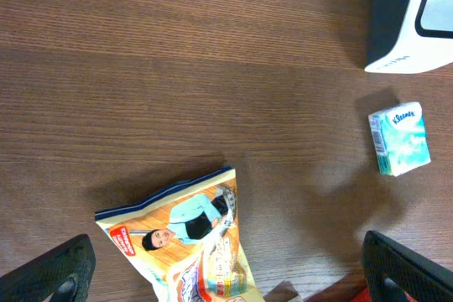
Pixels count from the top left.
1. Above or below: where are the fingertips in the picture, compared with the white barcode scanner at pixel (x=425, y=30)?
Below
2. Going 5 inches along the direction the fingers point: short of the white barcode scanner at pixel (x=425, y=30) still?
Yes
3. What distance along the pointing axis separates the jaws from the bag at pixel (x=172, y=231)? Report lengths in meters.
Around 0.117 meters
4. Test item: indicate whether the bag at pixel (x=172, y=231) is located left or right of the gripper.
Left
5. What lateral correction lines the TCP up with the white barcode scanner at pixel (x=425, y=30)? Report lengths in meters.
0.181 meters to the right
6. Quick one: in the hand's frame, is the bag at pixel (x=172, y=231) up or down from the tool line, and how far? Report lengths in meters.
0.101 meters down
